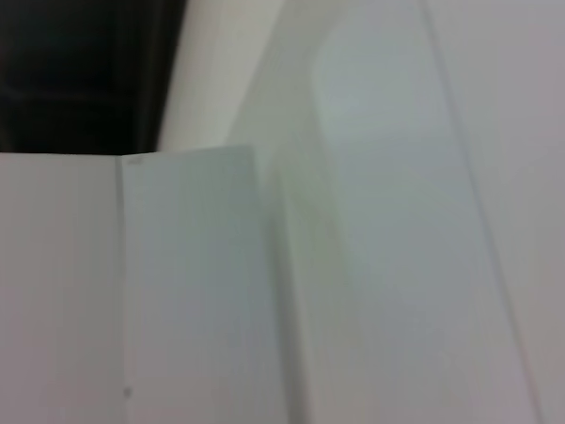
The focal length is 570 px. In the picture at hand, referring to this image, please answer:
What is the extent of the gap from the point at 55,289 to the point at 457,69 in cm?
94.5

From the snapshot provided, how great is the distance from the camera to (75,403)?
3.661ft

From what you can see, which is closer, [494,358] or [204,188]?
[494,358]

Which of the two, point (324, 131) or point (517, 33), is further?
point (324, 131)

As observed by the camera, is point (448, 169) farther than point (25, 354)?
No

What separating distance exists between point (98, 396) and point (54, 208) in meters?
0.43

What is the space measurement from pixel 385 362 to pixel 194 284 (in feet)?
1.78

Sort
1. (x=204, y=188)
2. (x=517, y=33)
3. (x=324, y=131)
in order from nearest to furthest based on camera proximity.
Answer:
(x=517, y=33), (x=324, y=131), (x=204, y=188)

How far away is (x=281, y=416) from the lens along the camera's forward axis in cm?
116.2

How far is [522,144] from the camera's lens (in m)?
0.54

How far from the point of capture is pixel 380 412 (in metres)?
0.86

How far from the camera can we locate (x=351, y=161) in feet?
2.93

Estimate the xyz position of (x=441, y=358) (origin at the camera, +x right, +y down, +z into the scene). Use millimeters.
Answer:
(197, 182, 706)

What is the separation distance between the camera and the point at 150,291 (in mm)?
1235

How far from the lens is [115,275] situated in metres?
1.24

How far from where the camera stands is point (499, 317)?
60.2 cm

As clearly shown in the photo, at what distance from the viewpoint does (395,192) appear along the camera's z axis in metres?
0.77

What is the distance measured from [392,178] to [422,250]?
4.45 inches

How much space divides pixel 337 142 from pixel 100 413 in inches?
27.29

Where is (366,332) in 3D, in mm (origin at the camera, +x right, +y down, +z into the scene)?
(131, 188, 886)

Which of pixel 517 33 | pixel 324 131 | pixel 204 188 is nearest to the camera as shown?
pixel 517 33

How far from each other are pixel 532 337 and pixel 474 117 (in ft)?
0.75

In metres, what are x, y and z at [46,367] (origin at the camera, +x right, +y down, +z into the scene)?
(-0.463, 0.305, 1.140)
